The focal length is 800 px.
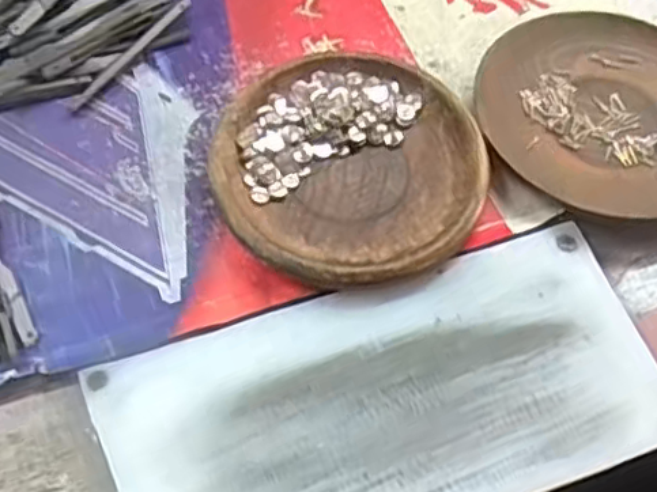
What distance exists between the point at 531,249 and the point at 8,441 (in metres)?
0.21

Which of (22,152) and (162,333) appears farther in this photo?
(22,152)

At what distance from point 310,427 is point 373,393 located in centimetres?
2.5

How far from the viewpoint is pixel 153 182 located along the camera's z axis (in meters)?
0.34

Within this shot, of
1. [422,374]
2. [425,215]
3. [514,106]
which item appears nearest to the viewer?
[422,374]

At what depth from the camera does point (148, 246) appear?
32.4 centimetres

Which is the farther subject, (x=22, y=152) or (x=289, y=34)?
(x=289, y=34)

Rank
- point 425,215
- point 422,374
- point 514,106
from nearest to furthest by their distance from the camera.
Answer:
1. point 422,374
2. point 425,215
3. point 514,106

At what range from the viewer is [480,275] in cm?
31.5

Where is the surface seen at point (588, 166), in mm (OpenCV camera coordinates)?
(111, -34, 342)

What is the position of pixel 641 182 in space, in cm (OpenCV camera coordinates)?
(13.2, -2.7, 33.7)

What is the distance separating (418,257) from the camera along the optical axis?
30.5 cm

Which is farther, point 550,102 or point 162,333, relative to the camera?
point 550,102

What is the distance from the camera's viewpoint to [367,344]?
296 mm

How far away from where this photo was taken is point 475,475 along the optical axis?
0.27 meters

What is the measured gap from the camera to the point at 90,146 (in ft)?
1.15

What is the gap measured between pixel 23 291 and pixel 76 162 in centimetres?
6.5

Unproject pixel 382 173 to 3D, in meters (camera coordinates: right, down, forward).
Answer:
(0.023, -0.031, 0.339)

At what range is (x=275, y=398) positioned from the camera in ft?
0.93

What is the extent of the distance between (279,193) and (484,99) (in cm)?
10.2

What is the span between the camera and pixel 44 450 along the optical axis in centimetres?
28.2

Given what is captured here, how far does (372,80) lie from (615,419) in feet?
0.57

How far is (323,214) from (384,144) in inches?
1.76
